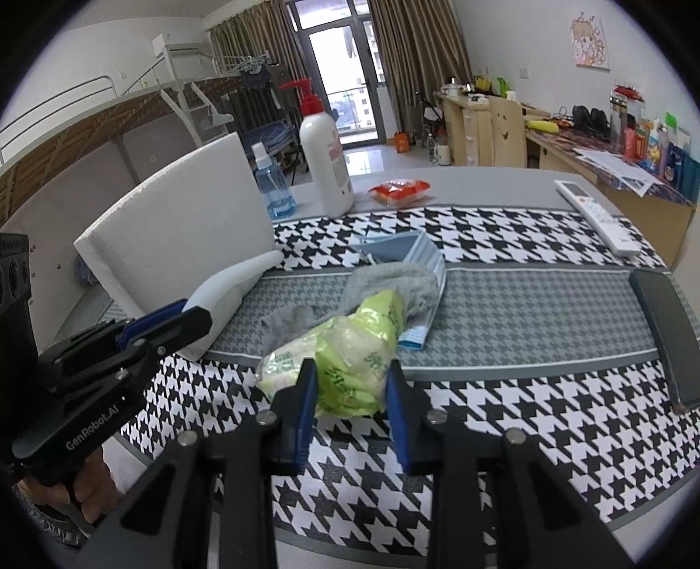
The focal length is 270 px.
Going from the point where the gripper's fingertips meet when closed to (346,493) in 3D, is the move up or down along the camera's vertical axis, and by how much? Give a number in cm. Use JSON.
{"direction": "down", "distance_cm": 8.0}

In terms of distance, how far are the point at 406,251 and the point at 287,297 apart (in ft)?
0.41

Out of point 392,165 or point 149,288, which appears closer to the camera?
point 149,288

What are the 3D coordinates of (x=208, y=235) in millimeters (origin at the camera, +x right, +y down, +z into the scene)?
(-132, -58, 219)

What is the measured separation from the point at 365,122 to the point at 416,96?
93.3 cm

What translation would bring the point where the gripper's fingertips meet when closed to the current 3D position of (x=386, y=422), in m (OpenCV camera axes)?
(0.021, 0.043, 0.029)

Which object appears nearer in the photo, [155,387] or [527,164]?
[155,387]

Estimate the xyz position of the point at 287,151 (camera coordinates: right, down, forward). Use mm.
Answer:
(-836, -1922, 3079)

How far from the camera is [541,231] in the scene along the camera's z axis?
25.3cm

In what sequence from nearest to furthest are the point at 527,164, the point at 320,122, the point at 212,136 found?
the point at 320,122 < the point at 527,164 < the point at 212,136

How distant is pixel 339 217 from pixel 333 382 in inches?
11.37

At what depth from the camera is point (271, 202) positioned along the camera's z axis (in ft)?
1.30

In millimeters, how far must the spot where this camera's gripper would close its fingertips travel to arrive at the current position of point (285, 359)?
36

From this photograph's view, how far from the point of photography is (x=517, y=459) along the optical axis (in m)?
0.05

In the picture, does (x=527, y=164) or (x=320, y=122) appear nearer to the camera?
(x=320, y=122)

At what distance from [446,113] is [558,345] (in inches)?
109.98

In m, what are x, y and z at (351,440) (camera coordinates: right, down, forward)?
(0.000, 0.090, 0.154)

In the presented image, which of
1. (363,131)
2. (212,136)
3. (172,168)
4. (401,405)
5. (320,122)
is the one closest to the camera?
(401,405)

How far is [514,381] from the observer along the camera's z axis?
0.500 feet

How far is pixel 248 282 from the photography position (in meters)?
0.28

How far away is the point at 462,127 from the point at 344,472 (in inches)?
102.33

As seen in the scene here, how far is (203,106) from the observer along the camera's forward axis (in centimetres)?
142.8

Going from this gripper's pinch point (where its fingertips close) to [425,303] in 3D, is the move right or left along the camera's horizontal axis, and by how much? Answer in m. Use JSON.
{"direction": "right", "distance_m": 0.050}

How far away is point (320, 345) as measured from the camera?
0.12m

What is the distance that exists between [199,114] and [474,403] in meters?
2.36

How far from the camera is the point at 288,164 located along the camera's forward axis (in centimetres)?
315.4

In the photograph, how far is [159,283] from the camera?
178 mm
